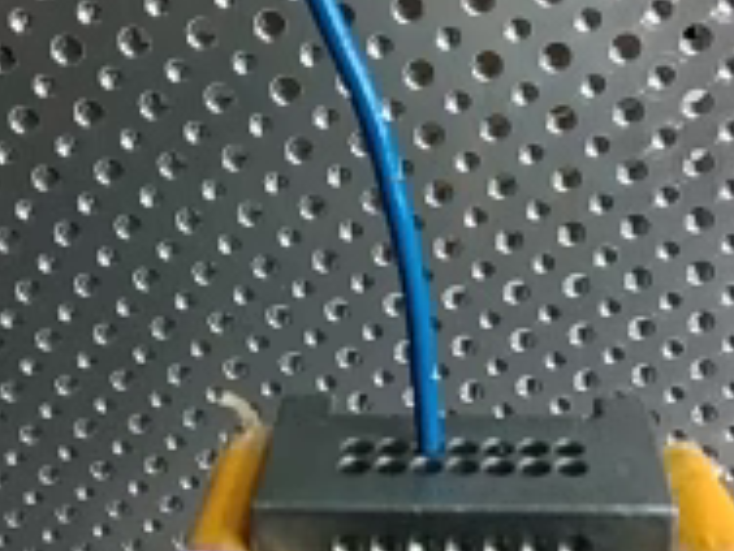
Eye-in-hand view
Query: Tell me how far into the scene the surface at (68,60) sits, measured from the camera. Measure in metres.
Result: About 0.355 metres
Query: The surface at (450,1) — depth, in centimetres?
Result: About 33.4 centimetres
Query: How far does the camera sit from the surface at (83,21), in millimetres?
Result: About 346 millimetres
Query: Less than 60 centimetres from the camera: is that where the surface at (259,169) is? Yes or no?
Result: Yes
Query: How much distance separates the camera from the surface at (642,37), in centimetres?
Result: About 33.5 centimetres
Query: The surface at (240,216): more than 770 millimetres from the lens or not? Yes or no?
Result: No
